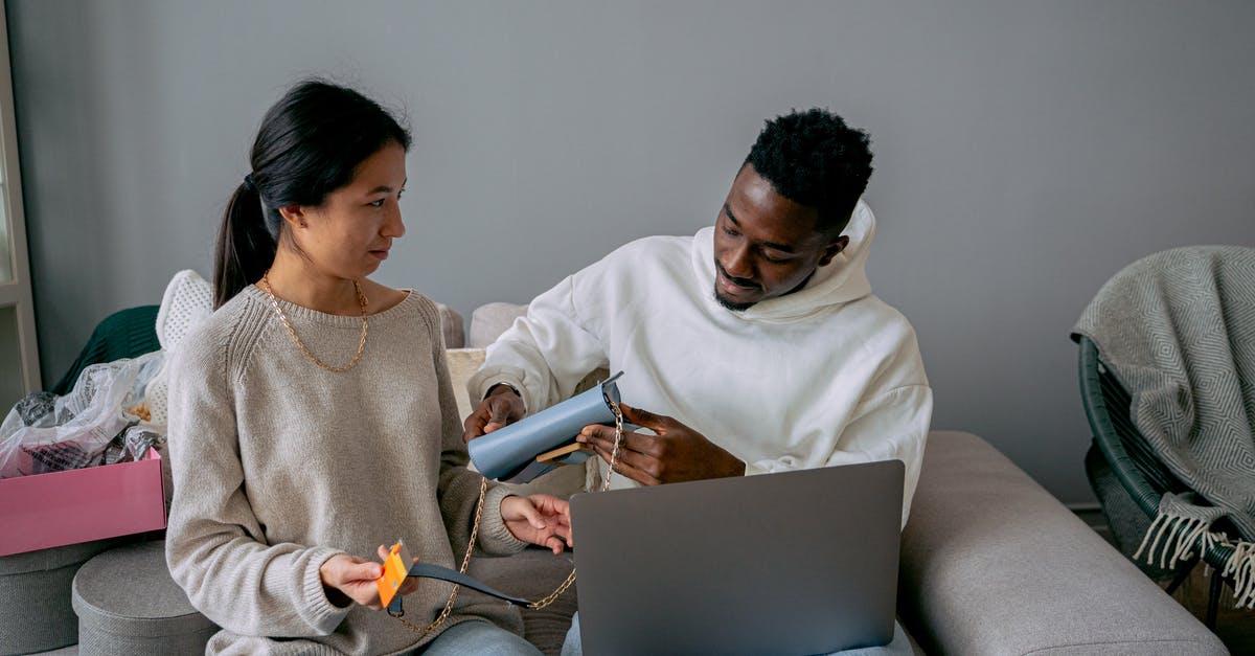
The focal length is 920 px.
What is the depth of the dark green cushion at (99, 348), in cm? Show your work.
Edges: (49, 390), (158, 338)
Physical span: about 27.1 cm
Span in pixels = sqrt((158 - 49)^2 + (390 - 338)^2) = 121 px
Distance = focal length * physical span / span in pixels = 920 * 27.1 / 121 = 206.0 cm
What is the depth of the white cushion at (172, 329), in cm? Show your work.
Edges: (206, 279), (149, 422)
Physical span: about 31.9 cm
Span in pixels = sqrt((206 - 149)^2 + (422 - 279)^2) = 154 px
Distance = focal length * physical span / span in pixels = 920 * 31.9 / 154 = 190.6 cm
